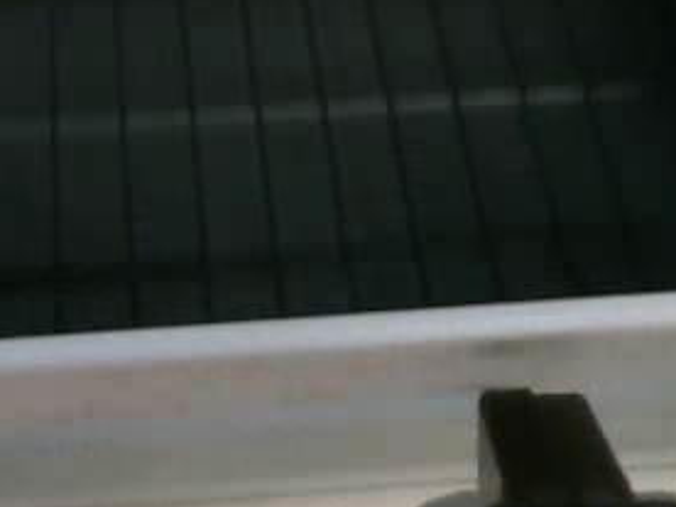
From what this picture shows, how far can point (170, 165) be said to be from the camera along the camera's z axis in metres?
0.51

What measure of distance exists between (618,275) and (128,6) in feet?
0.69

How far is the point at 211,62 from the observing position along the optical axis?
543 mm

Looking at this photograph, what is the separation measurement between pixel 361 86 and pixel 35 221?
128 mm

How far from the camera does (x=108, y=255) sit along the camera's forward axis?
489 mm

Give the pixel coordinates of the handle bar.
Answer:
(224, 398)

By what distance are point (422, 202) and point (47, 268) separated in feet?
0.42

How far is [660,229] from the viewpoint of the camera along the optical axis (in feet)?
1.64

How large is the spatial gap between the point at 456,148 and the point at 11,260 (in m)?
0.16

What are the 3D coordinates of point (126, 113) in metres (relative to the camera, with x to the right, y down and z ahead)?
(-0.076, -0.050, 0.527)

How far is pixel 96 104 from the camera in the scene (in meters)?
0.53

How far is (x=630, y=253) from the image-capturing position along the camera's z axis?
493 mm

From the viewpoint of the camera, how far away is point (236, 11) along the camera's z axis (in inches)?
21.98

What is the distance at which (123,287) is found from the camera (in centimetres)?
48.1

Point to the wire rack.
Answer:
(224, 126)

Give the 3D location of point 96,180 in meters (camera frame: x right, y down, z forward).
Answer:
(-0.083, -0.025, 0.508)
